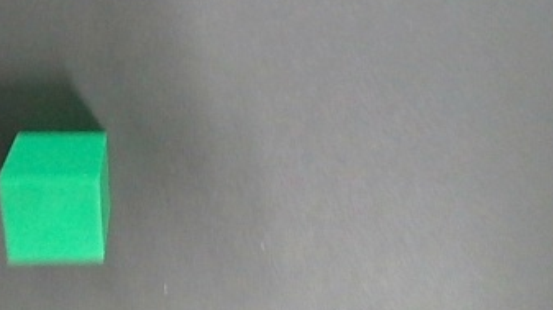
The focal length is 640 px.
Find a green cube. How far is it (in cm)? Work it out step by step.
Pixel: (54, 191)
Edge pixels: (54, 133), (54, 263)
Size in the image = 263 − 133 = 130 px
Actual size ≈ 4.8 cm
Depth = focal length × actual size ÷ size in the image = 640 × 4.8 ÷ 130 = 23.6 cm
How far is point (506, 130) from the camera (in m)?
0.254
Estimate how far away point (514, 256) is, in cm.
28.1
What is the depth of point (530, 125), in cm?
25.4
